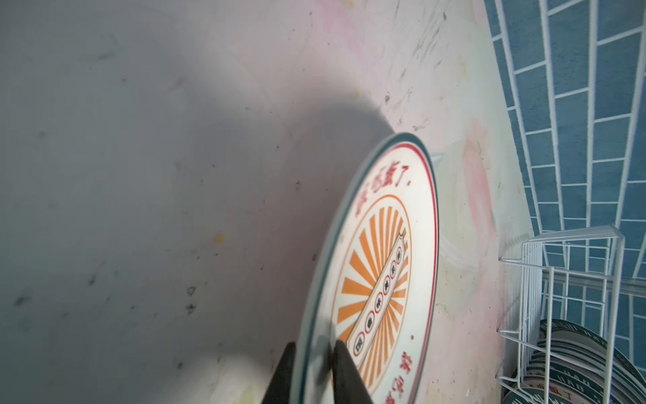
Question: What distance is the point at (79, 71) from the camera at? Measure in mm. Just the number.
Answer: 66

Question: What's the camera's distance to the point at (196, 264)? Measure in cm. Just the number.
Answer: 8.7

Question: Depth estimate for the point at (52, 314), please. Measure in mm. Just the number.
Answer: 64

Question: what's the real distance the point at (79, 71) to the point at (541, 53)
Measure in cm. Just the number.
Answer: 50.6

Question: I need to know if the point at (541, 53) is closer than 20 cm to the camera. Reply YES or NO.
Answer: NO

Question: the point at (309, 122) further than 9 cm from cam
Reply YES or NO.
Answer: YES

